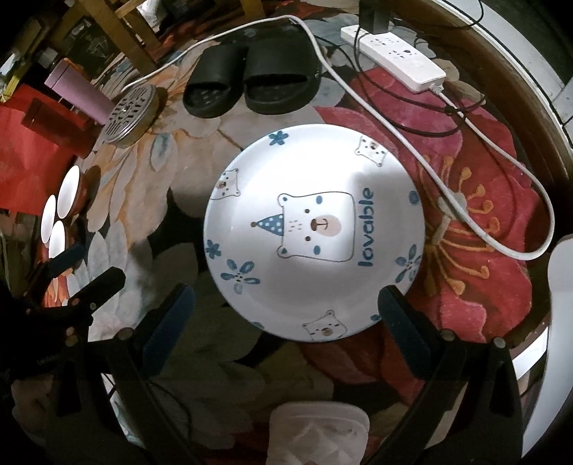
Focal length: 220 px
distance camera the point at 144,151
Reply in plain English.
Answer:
The z-distance from the camera to the point at 144,151 is 299mm.
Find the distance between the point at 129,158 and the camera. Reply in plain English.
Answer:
The point at 129,158 lies at roughly 304mm from the camera.
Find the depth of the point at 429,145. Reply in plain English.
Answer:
The point at 429,145 sits 220mm from the camera.
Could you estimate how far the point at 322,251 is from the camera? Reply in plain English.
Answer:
Looking through the camera, the point at 322,251 is about 192mm away.
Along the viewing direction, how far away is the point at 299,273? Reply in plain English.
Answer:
The distance from the camera to the point at 299,273 is 194mm.
